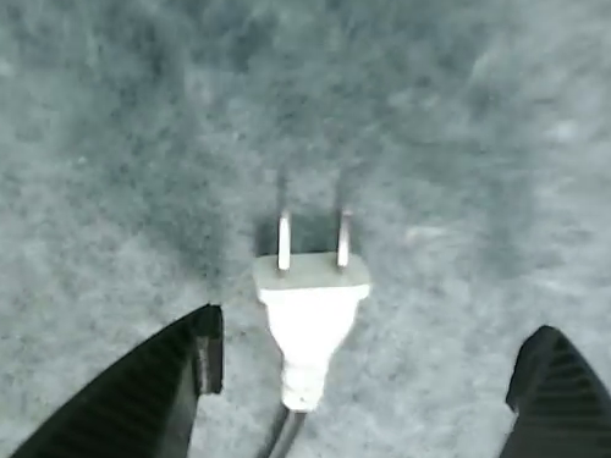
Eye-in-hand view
How far back from the lens is the grey carpeted counter at (x=528, y=95)? No need to be exact.
Answer:
124 millimetres
Measured from the camera, is the spot at (x=573, y=340) farther than the white two-prong plug at (x=312, y=293)? Answer yes or no.
Answer:
yes
what is distance of the spot at (x=42, y=326) to the camera
No need to be exact.
Answer:
133 millimetres
The spot at (x=53, y=22) is how far from the camera? No need to be exact.
Answer:
107 millimetres
What is the distance between the spot at (x=119, y=222) and the grey carpeted counter at (x=528, y=95), measured point to point? No need to be exact.
Answer:
95 millimetres
Measure how far the spot at (x=91, y=36) and the white two-prong plug at (x=312, y=293) are from each other. No need to be exact.
Answer:
70 millimetres
Can you see whether the spot at (x=532, y=285) or the spot at (x=91, y=36) is farther from the camera?
Answer:
the spot at (x=532, y=285)
